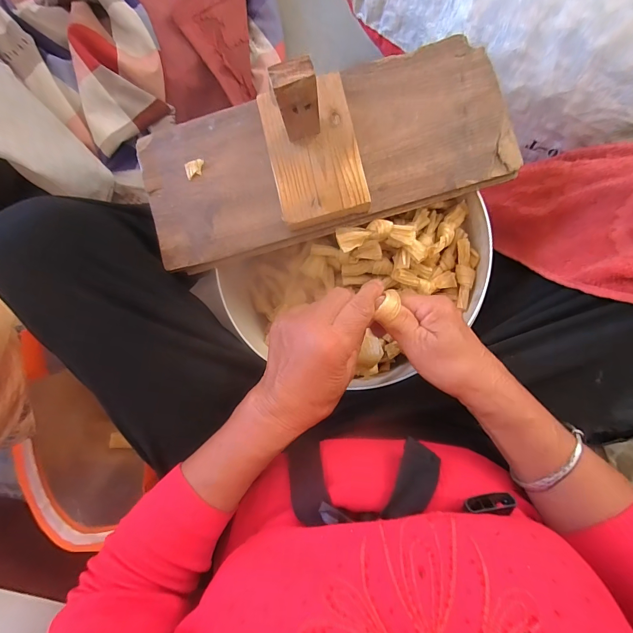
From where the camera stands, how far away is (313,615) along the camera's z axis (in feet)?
0.643

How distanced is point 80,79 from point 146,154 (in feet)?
0.999

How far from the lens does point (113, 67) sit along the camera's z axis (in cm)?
56.3

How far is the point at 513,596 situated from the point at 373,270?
302 millimetres

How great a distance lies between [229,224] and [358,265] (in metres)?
0.152

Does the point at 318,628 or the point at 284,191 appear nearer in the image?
the point at 318,628

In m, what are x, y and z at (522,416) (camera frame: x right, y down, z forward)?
(0.154, 0.075, 0.264)

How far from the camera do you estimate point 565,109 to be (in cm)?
45.9

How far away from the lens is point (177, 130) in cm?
38.9

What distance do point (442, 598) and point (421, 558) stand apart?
21mm

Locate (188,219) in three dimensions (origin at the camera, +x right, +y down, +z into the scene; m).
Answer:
(-0.140, -0.106, 0.388)

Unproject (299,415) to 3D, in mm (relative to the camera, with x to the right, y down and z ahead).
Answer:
(-13, 77, 277)

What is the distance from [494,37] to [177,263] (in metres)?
0.499

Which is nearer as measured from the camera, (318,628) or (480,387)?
(318,628)

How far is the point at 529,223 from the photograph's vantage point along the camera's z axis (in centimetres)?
42.4

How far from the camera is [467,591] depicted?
0.193m

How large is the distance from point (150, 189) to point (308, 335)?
26.6 centimetres

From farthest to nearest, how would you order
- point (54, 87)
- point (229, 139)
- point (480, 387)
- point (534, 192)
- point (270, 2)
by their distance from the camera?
1. point (270, 2)
2. point (54, 87)
3. point (534, 192)
4. point (229, 139)
5. point (480, 387)

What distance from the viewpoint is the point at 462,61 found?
0.367m

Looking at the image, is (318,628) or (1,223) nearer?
(318,628)

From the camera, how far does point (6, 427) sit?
481 mm

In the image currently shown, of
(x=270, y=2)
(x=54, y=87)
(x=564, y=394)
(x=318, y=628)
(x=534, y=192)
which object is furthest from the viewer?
(x=270, y=2)

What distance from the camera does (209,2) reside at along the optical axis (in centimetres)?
63.2
